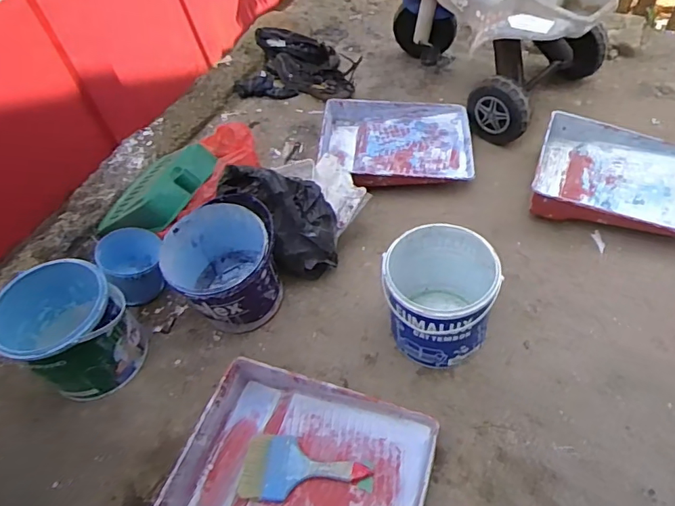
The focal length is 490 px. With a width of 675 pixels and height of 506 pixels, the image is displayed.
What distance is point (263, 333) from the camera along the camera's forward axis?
102.8cm

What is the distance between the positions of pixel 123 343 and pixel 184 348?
120 millimetres

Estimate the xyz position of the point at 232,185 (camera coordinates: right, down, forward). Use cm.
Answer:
(-20.4, -13.2, 98.3)

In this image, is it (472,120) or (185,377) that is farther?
(472,120)

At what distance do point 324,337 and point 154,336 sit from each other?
1.212 ft

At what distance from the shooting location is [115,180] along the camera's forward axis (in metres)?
1.344

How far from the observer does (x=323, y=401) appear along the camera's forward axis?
867 millimetres

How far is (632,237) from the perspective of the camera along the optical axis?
1026mm

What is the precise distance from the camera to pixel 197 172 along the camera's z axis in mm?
1143

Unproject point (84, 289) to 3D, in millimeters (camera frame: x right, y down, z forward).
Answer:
(-520, 75, 1056)

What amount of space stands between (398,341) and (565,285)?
37.0 centimetres

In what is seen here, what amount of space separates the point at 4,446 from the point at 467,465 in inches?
33.53

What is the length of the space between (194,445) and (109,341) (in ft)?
0.853

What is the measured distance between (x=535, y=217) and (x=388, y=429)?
599 mm

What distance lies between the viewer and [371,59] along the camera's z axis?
5.270 feet

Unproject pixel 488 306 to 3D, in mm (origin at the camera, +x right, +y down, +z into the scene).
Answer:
(237, 83, 762)

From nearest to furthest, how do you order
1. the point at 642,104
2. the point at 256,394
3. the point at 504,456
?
the point at 504,456 → the point at 256,394 → the point at 642,104

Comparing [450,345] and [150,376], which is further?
[150,376]

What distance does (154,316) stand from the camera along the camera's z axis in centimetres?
114.8

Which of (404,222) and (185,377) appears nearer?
(185,377)

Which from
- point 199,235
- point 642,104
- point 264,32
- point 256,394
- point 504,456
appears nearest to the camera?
point 504,456

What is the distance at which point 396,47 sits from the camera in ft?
5.386

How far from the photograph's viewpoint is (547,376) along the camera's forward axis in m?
0.847
